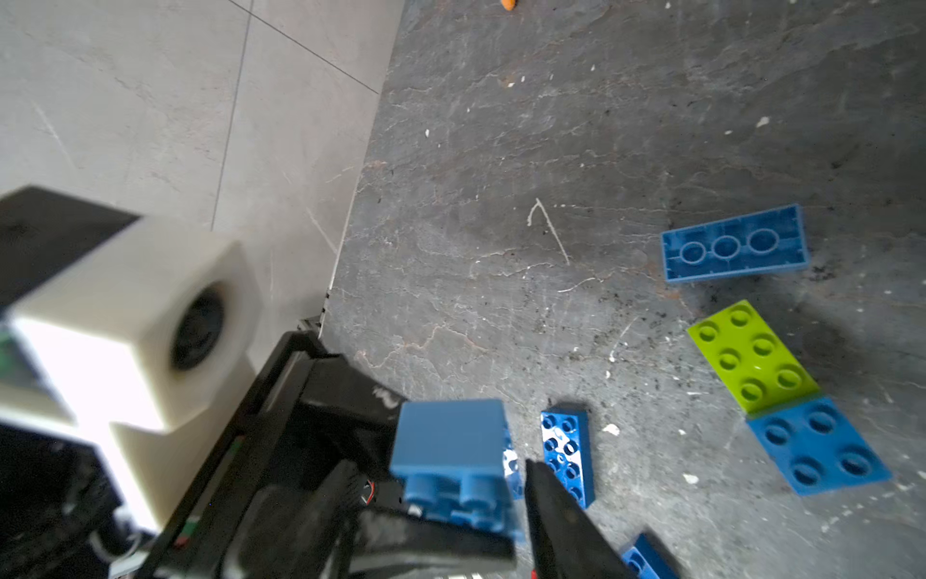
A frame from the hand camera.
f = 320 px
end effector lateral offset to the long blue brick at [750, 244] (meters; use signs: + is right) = +0.177
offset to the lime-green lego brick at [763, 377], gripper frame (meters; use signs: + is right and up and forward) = (+0.165, -0.026, +0.072)
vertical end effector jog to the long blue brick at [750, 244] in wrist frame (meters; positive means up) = +0.026
